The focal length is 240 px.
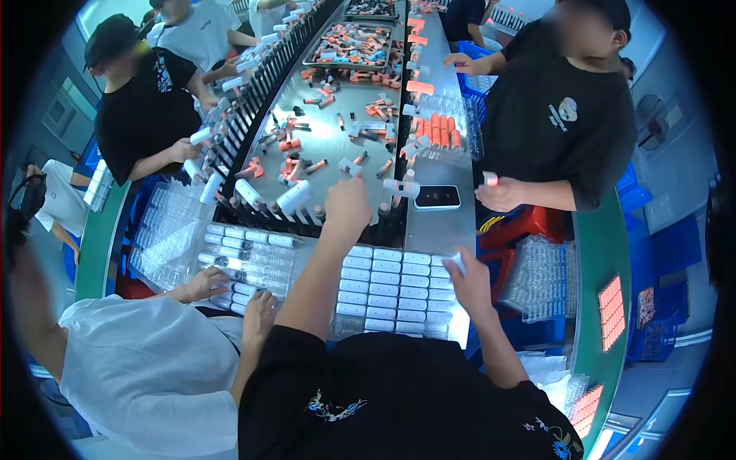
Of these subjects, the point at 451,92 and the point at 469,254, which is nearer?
the point at 469,254

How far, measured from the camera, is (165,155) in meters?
0.563

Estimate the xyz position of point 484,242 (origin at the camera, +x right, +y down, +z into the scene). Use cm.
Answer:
(83.4, 6.6, 151.8)

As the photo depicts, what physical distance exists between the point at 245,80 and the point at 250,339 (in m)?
0.865

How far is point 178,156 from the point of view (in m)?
0.588

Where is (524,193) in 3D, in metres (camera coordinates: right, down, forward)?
(0.428, -0.107, 0.526)

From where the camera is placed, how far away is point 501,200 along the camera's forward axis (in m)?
0.539

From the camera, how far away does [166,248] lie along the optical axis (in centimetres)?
54.7

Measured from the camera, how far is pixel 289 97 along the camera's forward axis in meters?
1.008

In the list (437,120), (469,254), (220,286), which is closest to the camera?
(469,254)

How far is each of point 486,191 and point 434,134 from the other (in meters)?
0.353

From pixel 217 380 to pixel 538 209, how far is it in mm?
1524

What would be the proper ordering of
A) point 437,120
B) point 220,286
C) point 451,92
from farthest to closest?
point 451,92 > point 437,120 > point 220,286

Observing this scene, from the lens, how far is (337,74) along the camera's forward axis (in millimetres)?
935

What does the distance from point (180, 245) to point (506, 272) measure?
54.86 inches

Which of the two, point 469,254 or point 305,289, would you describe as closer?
point 305,289

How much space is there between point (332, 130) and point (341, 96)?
20.3cm

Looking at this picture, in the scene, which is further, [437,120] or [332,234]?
[437,120]

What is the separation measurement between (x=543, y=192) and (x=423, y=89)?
44.8 centimetres

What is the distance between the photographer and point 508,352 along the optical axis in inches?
13.14

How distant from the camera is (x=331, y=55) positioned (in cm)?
91.8

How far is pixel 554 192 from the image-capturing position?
49.6cm

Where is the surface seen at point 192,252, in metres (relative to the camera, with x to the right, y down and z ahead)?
(-0.574, 0.066, 0.621)
